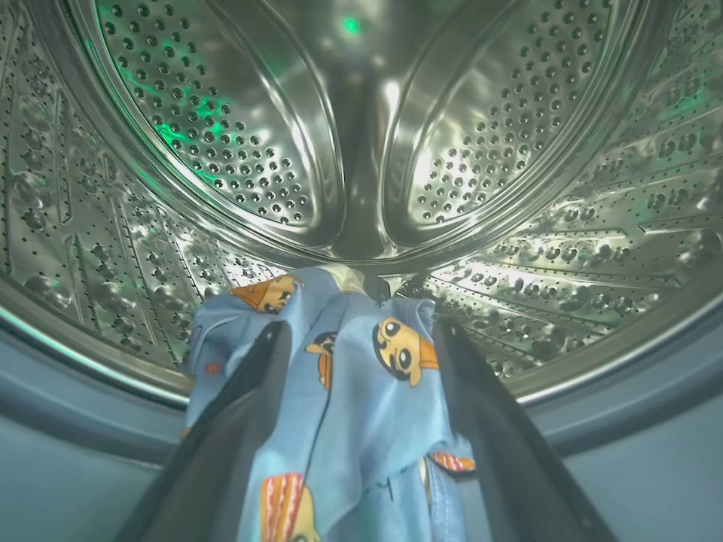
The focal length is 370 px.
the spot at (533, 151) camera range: 400 mm
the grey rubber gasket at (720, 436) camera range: 125 mm
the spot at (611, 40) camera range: 331 mm
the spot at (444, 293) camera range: 418 mm
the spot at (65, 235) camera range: 284 mm
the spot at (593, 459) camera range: 150 mm
